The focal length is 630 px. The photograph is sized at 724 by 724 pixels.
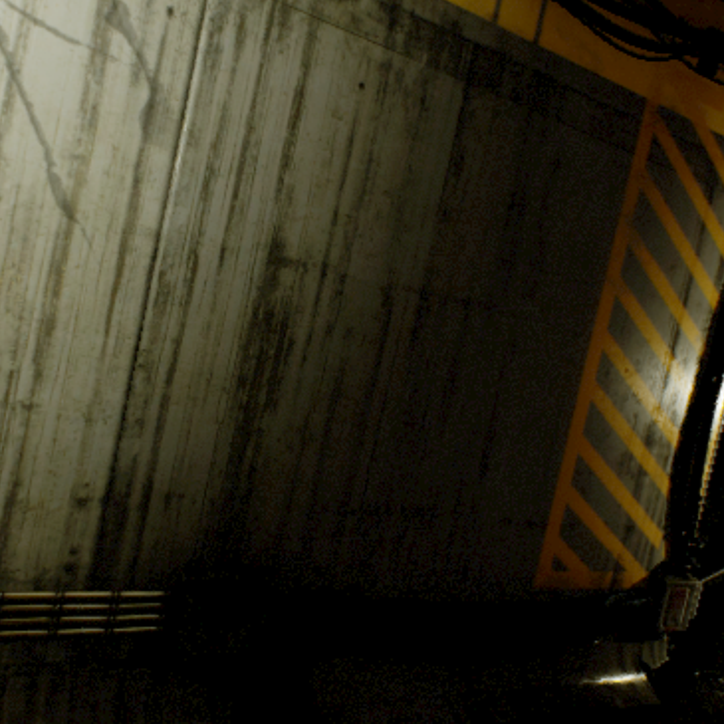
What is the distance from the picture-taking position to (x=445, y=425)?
5.24 metres

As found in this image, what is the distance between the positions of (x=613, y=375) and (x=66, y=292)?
4.80 metres

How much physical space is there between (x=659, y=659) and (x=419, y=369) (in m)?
4.47

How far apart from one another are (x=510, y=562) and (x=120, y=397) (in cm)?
377

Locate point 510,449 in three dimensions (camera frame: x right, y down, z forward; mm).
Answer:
(1221, 729, 5652)

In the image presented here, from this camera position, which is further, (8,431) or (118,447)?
(118,447)

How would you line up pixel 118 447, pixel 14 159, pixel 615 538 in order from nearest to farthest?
pixel 14 159 < pixel 118 447 < pixel 615 538

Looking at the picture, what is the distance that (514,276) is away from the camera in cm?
535

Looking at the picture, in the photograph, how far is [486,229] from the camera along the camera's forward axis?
5.12 meters

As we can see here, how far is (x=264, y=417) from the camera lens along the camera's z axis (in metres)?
4.39

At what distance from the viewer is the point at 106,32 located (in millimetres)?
3431

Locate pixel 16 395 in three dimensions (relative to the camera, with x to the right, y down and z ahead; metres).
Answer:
(-2.04, 0.20, 3.52)

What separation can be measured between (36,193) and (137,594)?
262cm

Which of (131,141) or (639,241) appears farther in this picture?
(639,241)

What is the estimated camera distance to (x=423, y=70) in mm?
4569

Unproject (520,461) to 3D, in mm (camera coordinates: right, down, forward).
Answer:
(1319, 839, 5734)

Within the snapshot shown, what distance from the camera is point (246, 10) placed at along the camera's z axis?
3.83 m

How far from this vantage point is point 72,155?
3451 mm

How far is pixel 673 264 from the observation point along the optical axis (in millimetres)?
6314

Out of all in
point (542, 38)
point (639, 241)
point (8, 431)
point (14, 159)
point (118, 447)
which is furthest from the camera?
point (639, 241)

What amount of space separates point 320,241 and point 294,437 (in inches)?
55.3

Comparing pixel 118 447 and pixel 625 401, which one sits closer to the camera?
pixel 118 447

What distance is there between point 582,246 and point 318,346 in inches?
103
